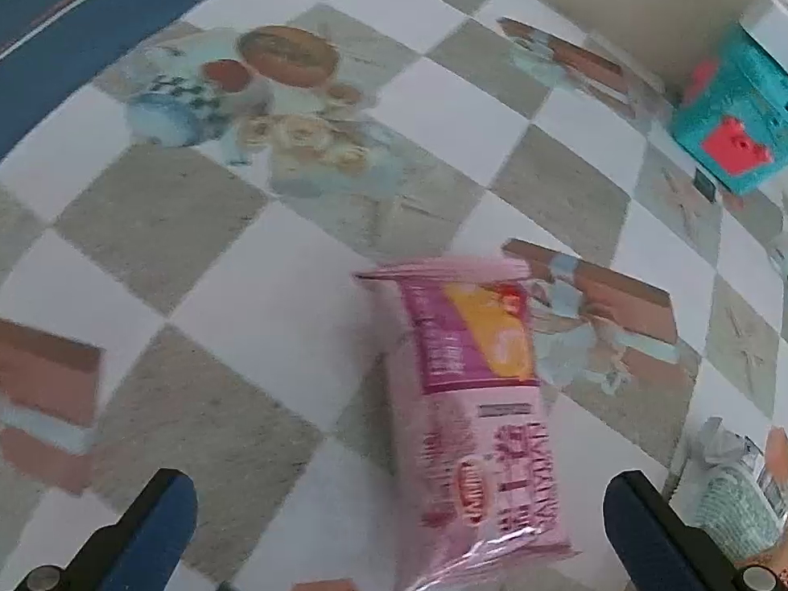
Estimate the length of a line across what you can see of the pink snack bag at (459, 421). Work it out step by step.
Actual size ≈ 4.7 cm
Edges: (390, 432), (545, 409)
Size in the image = √((545 - 390)² + (432 - 409)²) = 157 px
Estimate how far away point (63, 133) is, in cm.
16.5
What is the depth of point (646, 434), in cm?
18.8
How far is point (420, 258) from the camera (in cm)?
18.7
